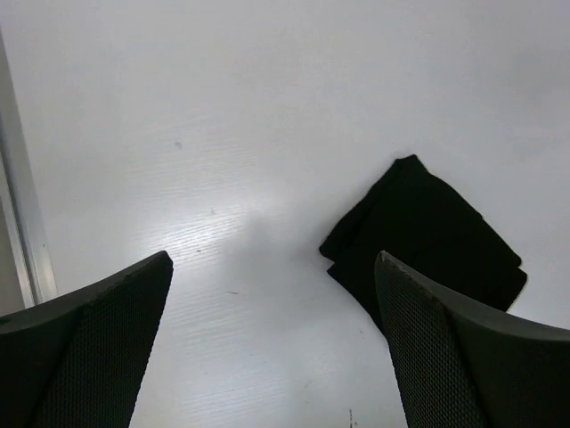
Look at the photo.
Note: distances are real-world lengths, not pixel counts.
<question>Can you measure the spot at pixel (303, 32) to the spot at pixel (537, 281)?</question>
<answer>39.5 cm</answer>
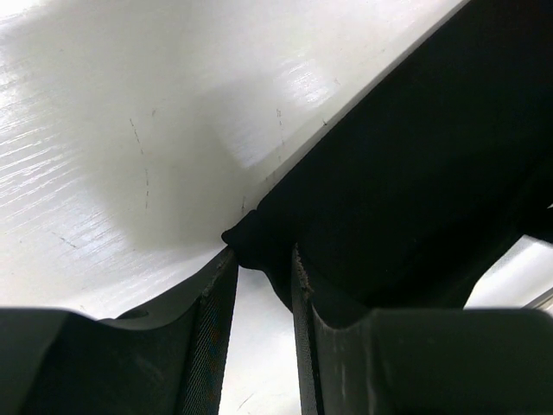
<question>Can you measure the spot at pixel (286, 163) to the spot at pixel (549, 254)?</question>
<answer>29.6 cm</answer>
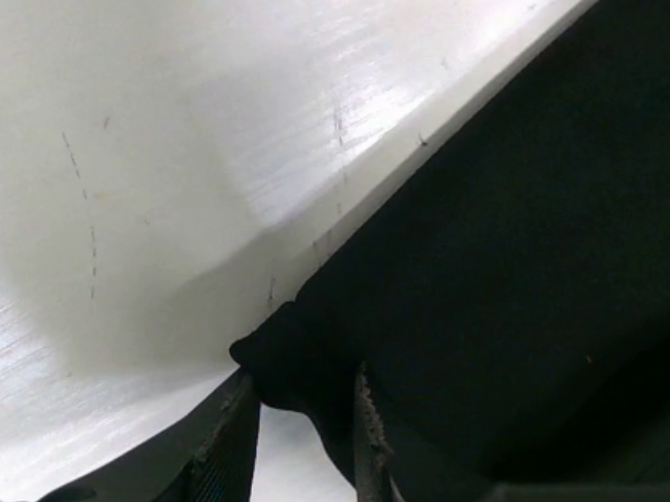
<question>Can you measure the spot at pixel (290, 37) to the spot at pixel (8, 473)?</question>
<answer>11.5 cm</answer>
